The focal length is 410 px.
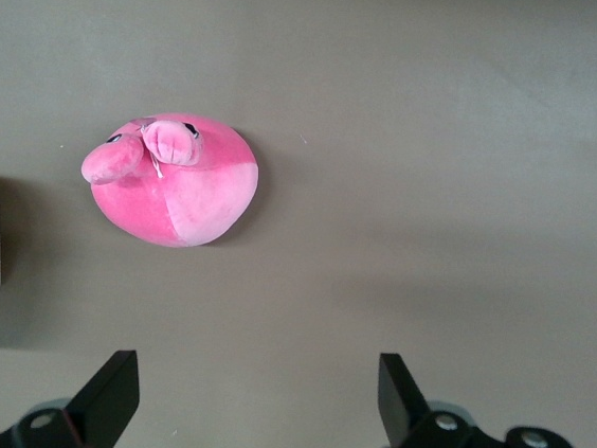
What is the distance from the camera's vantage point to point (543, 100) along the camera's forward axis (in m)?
0.535

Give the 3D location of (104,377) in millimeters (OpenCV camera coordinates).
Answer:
(-61, 48, 128)

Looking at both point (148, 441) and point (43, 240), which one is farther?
point (148, 441)

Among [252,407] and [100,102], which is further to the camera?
[252,407]

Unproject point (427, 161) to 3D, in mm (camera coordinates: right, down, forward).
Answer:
(172, -84, 549)

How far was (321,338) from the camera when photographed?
60.0 cm

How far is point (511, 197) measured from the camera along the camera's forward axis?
56.1 cm

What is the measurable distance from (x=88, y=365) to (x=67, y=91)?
393mm

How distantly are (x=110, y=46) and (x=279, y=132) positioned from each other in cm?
24.2

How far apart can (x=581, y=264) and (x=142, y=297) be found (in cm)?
62.5

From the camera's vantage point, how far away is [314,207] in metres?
0.559

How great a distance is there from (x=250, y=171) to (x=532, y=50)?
39.4 cm

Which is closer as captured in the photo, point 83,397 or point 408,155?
point 83,397

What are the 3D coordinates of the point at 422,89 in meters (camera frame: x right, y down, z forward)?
(0.161, -0.175, 0.529)

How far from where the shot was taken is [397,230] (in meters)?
0.568

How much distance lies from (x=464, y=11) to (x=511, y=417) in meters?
0.588

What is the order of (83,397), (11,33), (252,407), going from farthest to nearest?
(252,407), (11,33), (83,397)

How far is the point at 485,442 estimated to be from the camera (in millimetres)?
106

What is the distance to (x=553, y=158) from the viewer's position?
0.551 meters

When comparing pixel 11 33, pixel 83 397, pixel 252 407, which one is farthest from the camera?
pixel 252 407

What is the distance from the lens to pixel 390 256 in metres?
0.575

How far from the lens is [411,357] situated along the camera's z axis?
1.996 ft

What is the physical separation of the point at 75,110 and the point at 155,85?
111 mm
